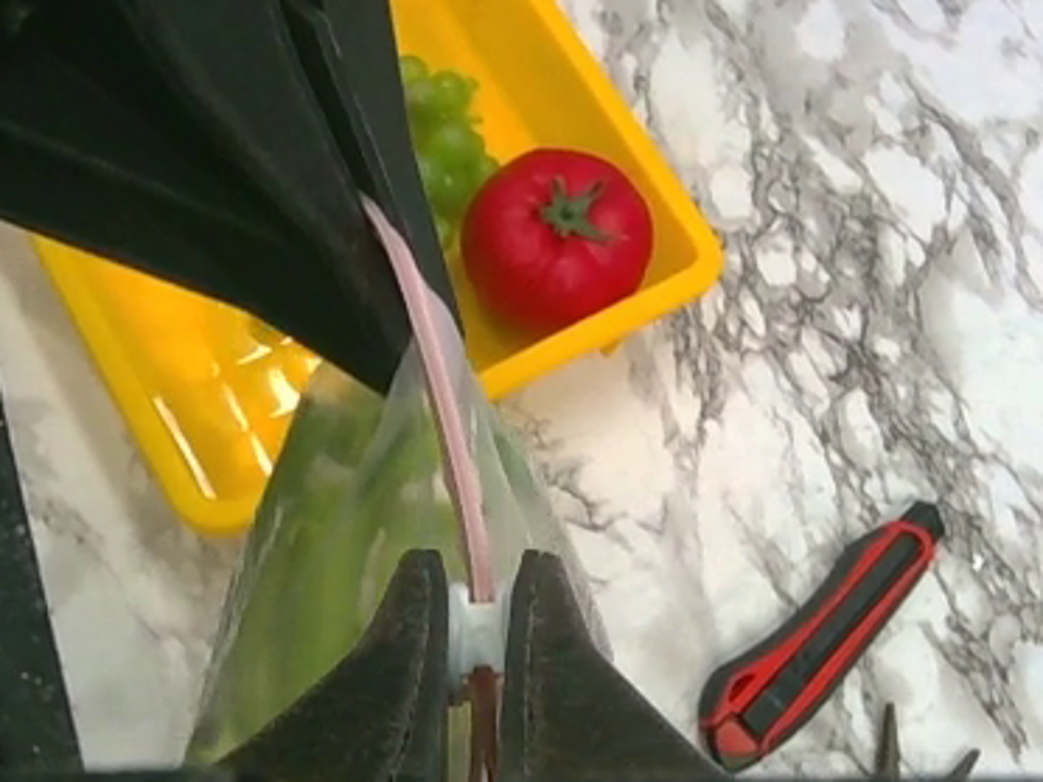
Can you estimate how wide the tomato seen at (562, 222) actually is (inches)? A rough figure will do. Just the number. 3
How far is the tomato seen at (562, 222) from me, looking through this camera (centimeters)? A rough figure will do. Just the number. 45
